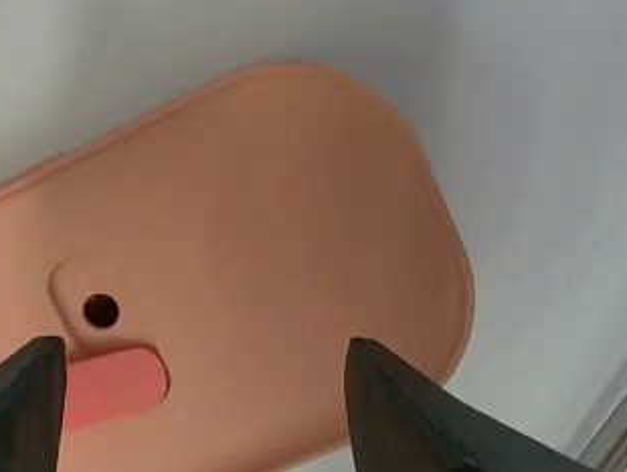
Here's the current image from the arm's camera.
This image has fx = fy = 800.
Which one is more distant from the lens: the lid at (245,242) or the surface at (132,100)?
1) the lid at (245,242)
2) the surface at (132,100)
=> 2
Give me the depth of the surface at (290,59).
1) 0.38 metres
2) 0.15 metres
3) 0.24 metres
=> 3
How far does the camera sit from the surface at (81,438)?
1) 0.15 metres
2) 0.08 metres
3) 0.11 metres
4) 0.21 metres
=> 4
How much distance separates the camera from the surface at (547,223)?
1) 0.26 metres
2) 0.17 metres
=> 1
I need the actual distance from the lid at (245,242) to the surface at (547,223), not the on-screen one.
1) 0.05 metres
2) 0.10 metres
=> 2
